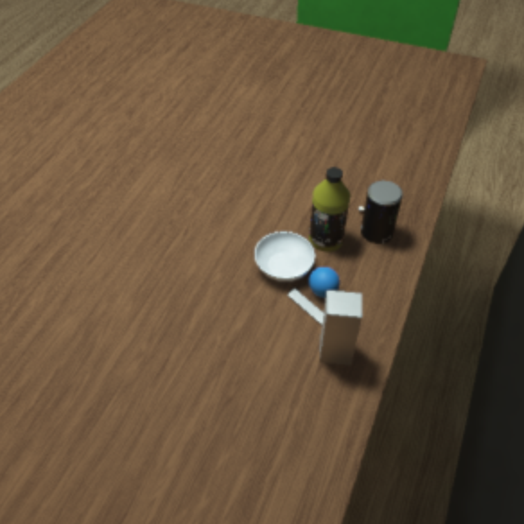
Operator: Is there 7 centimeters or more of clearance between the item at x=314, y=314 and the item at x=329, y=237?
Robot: yes
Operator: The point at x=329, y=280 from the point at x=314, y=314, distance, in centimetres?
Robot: 7 centimeters
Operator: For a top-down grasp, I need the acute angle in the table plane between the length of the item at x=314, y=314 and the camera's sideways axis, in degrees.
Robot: 47 deg
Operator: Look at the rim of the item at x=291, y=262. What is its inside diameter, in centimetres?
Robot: 11 centimeters
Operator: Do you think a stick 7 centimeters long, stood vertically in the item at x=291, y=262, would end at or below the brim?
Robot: no
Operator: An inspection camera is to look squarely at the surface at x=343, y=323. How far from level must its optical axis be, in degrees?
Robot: 2 deg
